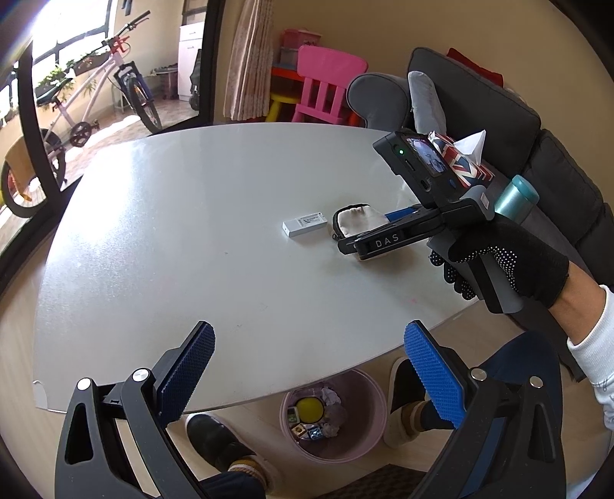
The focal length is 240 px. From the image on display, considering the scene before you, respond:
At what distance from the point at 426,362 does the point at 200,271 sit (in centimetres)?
22.6

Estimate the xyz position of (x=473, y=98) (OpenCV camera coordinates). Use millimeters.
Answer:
(797, -789, 732)

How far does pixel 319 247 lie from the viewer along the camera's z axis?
287 millimetres

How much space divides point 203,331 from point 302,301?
5.75 inches

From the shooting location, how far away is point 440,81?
77.4cm

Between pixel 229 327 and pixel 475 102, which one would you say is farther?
pixel 475 102

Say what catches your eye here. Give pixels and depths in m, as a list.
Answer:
- pink bin (365, 399): 0.455 m

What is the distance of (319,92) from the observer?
997 mm

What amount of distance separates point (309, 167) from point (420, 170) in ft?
0.845

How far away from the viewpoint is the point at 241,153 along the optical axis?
0.388 m

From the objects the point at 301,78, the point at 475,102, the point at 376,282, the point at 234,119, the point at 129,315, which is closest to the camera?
the point at 129,315

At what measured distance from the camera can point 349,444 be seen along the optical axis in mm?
391

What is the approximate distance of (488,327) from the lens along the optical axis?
817mm

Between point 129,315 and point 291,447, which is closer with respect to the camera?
point 129,315

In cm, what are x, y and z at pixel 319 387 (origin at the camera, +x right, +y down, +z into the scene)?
(2.5, 34.0, 56.7)

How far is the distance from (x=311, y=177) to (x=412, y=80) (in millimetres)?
560

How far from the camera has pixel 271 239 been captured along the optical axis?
28.0 cm

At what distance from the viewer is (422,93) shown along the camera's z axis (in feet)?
1.784
